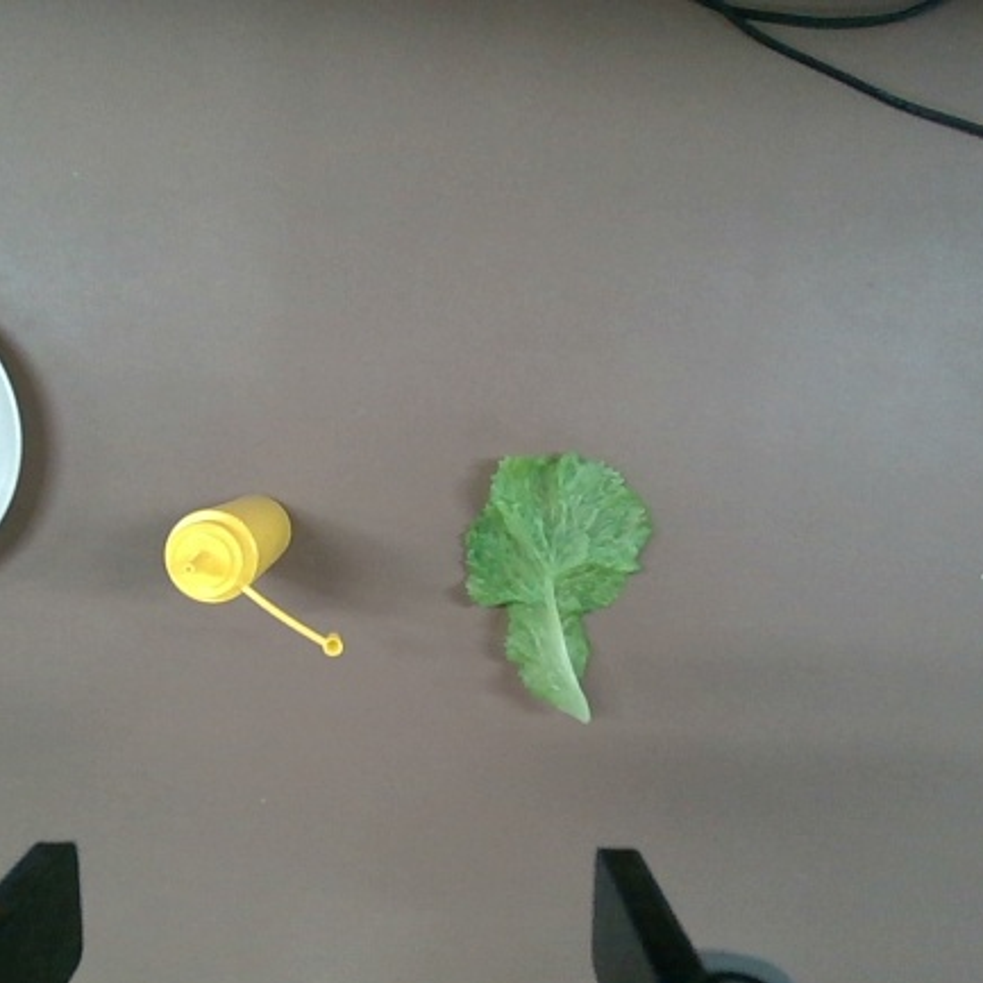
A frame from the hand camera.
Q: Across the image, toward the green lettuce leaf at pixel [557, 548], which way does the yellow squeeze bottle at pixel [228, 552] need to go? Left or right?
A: right
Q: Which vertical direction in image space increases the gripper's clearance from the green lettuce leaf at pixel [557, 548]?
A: down
